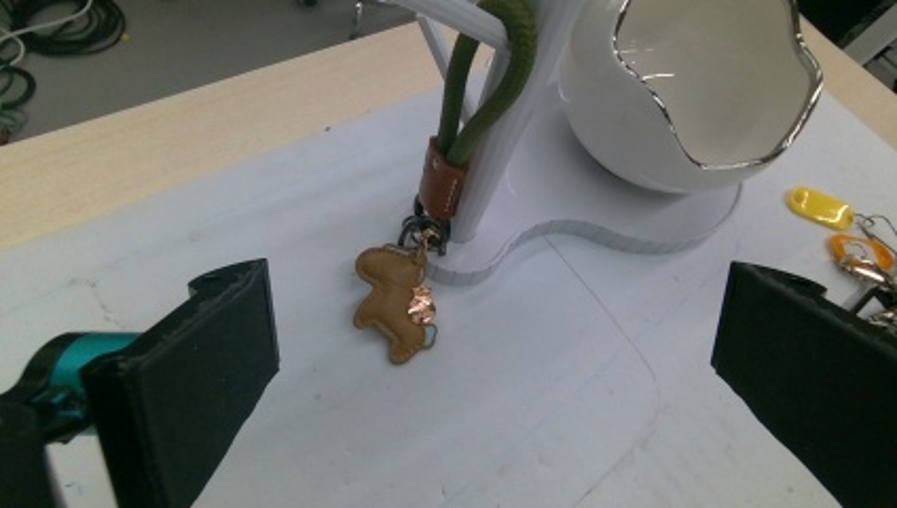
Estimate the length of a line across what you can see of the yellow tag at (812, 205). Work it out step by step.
Actual size ≈ 5.2 cm
Endpoints: (785, 195), (853, 220)
Size in the image = √((853 − 785)² + (220 − 195)²) = 72 px
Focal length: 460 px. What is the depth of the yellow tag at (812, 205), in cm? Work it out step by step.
Distance from the camera = focal length × actual size ÷ size in the image = 460 × 5.2 ÷ 72 = 33.2 cm
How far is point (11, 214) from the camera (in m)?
0.238
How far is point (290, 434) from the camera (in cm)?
20.1
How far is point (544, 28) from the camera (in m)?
0.135
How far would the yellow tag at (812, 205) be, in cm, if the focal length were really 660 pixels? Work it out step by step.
Distance from the camera = focal length × actual size ÷ size in the image = 660 × 5.2 ÷ 72 = 47.7 cm
